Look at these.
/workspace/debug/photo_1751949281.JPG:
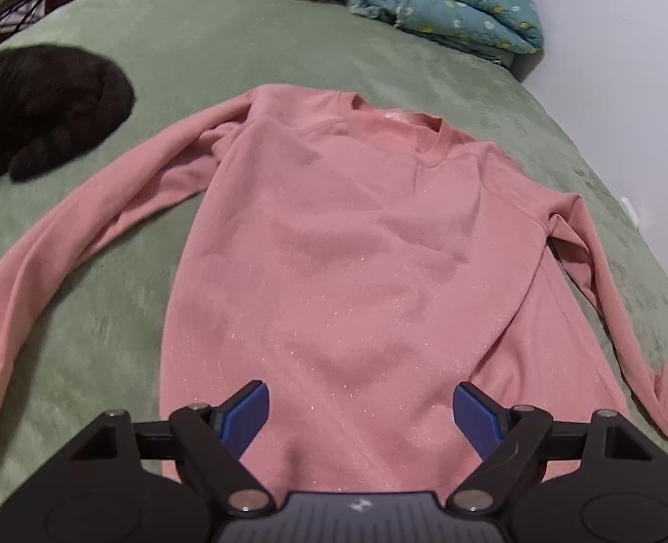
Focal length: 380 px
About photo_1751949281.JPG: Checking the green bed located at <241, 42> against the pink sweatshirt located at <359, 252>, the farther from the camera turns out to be the green bed.
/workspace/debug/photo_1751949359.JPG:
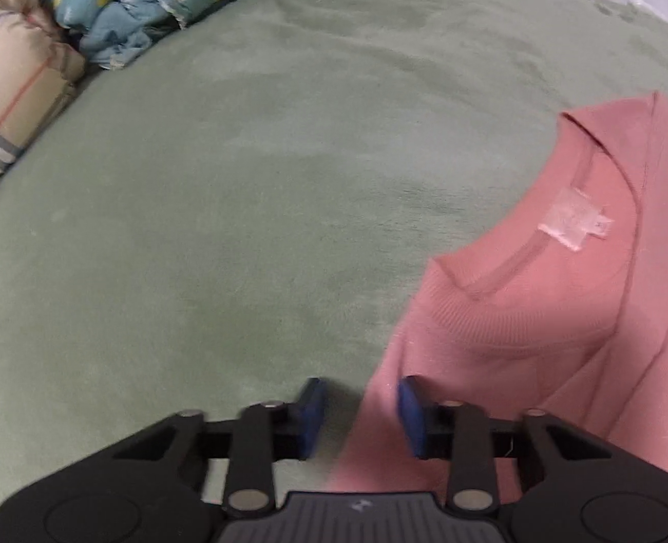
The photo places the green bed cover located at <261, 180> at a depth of 23.0cm.
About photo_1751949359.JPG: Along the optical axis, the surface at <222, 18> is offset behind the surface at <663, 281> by 38.3cm.
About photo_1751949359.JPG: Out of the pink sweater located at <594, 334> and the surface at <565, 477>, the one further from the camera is the pink sweater located at <594, 334>.
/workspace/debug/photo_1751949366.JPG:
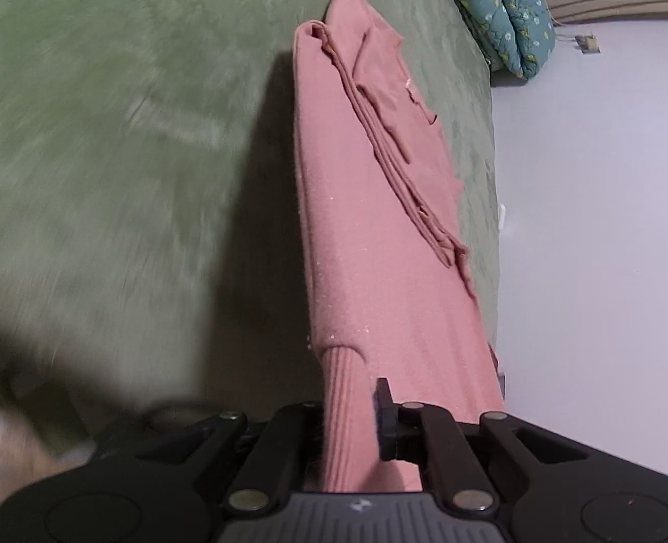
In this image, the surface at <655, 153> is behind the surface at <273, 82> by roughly 54.9cm.
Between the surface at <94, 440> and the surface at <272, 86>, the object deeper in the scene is the surface at <272, 86>.
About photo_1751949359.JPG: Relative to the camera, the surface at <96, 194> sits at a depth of 28.1cm.
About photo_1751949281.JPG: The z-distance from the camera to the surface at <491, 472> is 6.4cm.
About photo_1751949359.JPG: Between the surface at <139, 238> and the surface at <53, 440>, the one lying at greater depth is the surface at <139, 238>.
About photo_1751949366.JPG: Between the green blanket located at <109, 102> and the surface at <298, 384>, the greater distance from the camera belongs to the surface at <298, 384>.
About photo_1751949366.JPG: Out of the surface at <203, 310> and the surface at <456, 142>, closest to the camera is the surface at <203, 310>.
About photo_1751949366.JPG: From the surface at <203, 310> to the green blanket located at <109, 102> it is 16.0cm.
